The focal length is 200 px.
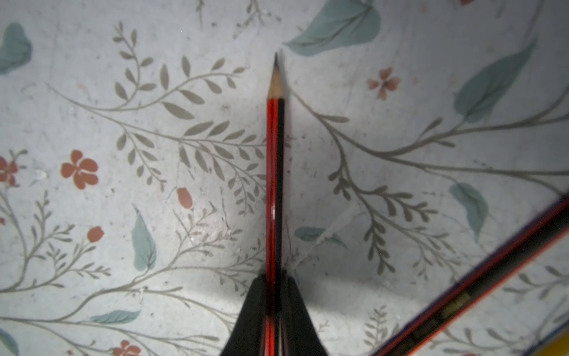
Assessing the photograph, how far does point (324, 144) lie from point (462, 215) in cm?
6.6

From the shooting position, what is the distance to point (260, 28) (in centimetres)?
7.4

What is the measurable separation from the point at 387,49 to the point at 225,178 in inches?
3.10

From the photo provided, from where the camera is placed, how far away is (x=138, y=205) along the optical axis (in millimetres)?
92

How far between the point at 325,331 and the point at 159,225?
0.312 ft

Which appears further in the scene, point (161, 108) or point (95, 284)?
point (95, 284)

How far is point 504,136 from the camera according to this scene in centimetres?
7.8

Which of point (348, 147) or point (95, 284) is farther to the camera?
point (95, 284)

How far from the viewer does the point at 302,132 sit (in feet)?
0.267

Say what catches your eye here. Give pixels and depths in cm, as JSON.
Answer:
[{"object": "striped red pencil", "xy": [274, 169], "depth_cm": 8.3}]

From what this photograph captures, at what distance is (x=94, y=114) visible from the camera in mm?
84

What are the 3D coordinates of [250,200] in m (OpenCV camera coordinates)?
(-0.011, 0.011, 0.088)

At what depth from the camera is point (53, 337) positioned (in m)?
0.111

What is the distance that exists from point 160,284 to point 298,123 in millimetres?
99

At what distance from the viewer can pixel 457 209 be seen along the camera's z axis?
8.4 centimetres

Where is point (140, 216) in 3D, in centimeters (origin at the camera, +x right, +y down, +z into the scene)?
(-6.3, 1.8, 9.3)

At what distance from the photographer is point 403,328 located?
0.098 m
